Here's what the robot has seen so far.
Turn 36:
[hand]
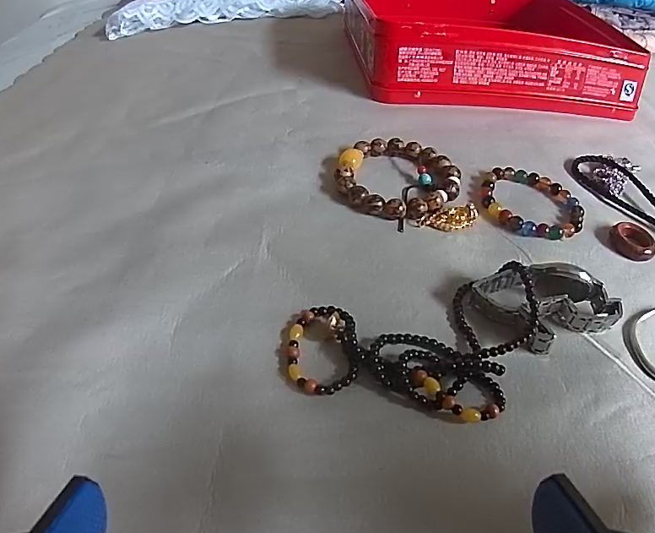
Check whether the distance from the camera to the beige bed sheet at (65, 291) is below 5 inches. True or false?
false

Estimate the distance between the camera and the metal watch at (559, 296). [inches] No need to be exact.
9 inches

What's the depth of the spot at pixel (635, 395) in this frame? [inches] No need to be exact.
8 inches

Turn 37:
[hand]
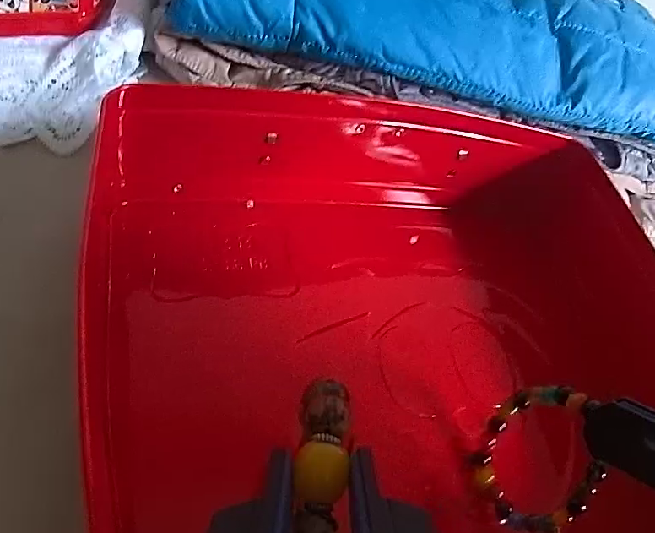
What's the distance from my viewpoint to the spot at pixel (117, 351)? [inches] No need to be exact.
7 inches

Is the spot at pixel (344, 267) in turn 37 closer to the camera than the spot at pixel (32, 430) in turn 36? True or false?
false

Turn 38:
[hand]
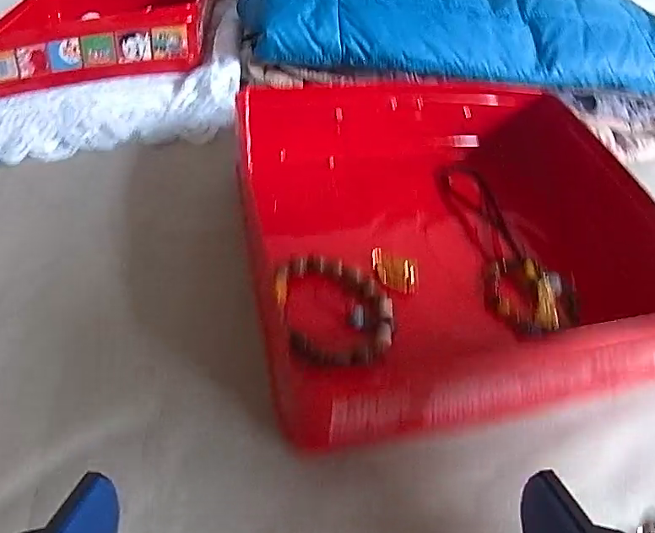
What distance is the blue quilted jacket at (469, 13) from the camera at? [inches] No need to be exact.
16 inches

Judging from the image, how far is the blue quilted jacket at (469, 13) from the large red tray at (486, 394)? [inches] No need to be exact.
14 inches

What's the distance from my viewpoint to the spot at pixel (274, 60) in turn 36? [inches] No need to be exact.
18 inches

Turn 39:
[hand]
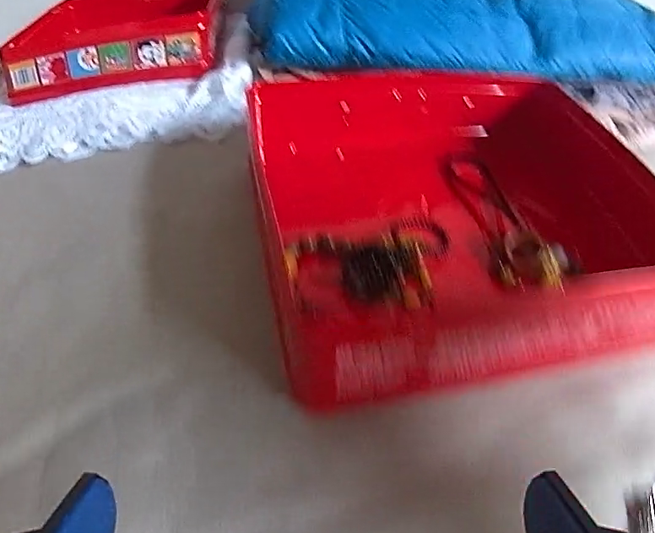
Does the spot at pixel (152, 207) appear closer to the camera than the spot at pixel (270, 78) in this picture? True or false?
true

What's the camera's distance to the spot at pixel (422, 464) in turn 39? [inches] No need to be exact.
9 inches

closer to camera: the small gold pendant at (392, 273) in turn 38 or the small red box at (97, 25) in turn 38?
the small gold pendant

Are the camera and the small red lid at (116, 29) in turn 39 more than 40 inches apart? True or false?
false

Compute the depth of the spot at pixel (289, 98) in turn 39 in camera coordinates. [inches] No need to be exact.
14 inches

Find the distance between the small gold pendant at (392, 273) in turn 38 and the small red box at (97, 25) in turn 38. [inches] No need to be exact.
14 inches

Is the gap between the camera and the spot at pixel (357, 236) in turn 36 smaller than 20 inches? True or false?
true

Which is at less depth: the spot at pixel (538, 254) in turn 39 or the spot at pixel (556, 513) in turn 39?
the spot at pixel (556, 513) in turn 39

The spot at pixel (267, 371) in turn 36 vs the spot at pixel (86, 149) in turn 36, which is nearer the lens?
the spot at pixel (267, 371) in turn 36

